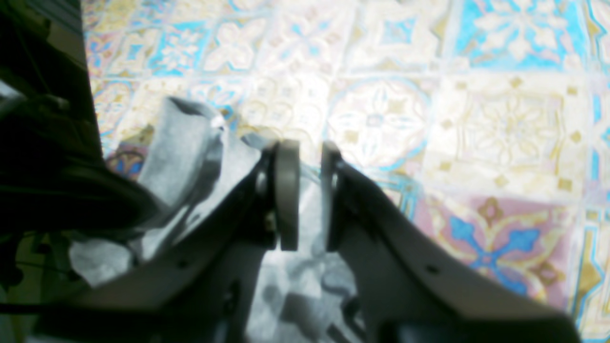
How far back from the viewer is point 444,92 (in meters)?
0.201

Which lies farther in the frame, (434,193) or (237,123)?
(237,123)

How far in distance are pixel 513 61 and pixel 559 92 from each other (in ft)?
0.121

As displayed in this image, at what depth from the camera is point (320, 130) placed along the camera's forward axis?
0.227 meters

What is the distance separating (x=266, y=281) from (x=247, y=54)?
229 millimetres

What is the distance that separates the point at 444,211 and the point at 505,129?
7.1cm

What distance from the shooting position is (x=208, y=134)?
9.45 inches

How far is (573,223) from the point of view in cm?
15.3

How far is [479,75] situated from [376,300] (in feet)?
0.651

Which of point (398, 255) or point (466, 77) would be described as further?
point (466, 77)

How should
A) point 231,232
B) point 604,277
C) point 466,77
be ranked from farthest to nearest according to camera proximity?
point 466,77 > point 604,277 > point 231,232

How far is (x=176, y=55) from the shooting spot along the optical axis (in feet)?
1.052

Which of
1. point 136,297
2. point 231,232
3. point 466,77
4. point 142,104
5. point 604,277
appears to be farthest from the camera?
point 142,104

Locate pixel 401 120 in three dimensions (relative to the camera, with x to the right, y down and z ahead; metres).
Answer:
(0.076, -0.040, 0.206)

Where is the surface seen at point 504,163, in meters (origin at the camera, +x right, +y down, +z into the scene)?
(0.134, -0.006, 0.174)

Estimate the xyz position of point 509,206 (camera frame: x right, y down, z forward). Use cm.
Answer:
(13.1, 2.2, 16.7)

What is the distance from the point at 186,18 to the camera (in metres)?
0.334

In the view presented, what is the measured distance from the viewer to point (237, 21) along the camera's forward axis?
301mm

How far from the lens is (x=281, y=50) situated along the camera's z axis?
0.879ft

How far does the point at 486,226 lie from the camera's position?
0.168 metres

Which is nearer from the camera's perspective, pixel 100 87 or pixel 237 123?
pixel 237 123

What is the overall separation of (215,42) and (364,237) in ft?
1.010

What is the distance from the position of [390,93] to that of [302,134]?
0.265 ft
